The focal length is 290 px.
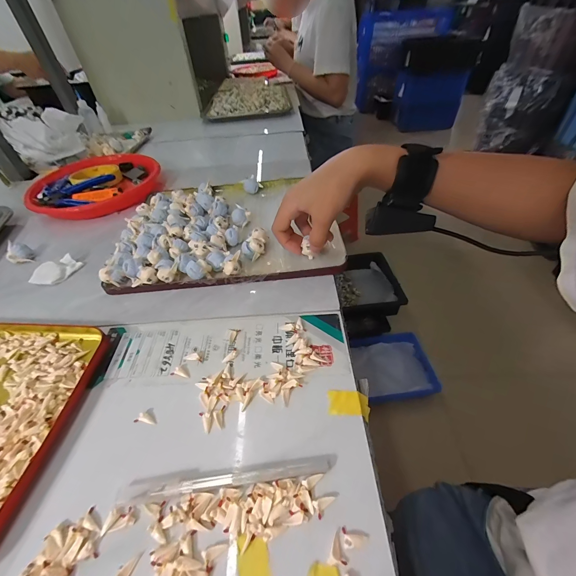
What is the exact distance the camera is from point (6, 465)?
0.22 m

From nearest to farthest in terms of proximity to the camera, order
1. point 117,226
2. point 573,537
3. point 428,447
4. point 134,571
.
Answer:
1. point 134,571
2. point 573,537
3. point 117,226
4. point 428,447

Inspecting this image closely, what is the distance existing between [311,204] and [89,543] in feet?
1.04

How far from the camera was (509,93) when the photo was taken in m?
1.40

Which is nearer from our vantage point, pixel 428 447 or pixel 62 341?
pixel 62 341

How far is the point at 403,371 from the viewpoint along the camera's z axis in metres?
1.02

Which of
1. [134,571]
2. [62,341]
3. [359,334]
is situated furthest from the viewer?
[359,334]

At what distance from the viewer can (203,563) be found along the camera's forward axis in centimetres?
17.8

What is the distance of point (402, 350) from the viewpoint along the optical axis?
3.510 ft

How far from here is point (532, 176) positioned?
0.851 ft

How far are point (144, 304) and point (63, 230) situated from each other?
249mm

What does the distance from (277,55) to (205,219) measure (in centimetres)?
94.5

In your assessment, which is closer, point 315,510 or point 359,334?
point 315,510

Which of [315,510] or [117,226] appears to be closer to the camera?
[315,510]

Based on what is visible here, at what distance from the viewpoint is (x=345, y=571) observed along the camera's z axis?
17.2cm

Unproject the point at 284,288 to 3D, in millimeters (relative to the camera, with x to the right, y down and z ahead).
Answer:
(-4, 0, 340)

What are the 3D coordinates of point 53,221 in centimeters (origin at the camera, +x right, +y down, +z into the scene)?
(-38.4, -10.9, 47.1)

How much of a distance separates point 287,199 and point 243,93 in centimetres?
74.5

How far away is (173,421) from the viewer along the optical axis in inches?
9.55

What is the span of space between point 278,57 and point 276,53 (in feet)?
0.05

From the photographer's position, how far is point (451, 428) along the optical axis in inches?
36.14

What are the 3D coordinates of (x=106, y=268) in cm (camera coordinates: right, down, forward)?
(-21.3, -2.3, 33.8)

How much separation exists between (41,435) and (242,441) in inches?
6.39
